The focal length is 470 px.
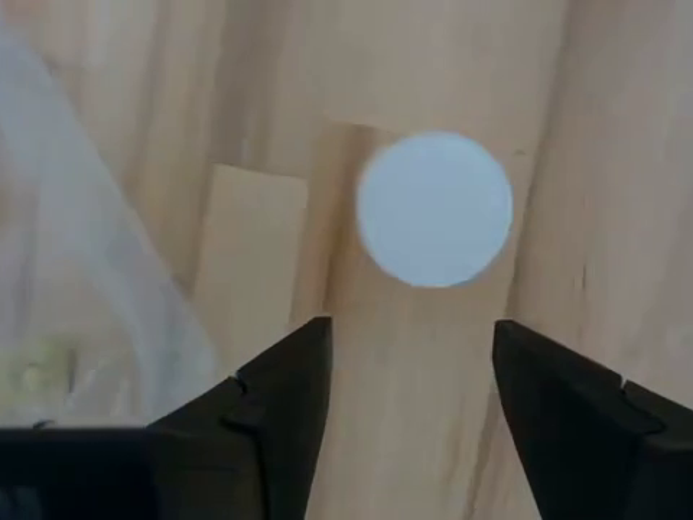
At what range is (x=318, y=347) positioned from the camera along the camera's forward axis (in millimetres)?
91

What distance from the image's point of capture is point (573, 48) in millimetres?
191

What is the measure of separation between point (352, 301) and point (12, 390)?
0.156m

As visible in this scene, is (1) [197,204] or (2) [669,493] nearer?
(2) [669,493]

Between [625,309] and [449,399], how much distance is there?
8.9 cm

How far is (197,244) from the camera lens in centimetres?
20.5

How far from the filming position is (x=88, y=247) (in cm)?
20.7

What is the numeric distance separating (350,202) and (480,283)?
2.63 inches

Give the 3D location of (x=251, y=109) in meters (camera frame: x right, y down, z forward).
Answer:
(-0.039, -0.063, 0.199)

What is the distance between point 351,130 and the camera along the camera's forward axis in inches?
7.81

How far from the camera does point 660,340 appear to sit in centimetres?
20.0

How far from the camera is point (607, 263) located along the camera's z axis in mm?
198

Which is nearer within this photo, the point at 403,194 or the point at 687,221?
the point at 403,194

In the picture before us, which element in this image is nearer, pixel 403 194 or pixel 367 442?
pixel 403 194

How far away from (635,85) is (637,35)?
21mm

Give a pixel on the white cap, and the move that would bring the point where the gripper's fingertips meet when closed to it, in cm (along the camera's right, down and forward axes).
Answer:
(433, 210), offset (0.8, -3.5, 2.7)

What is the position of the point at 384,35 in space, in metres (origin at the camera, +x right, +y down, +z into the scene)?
(0.016, -0.094, 0.194)

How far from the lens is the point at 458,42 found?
0.634ft
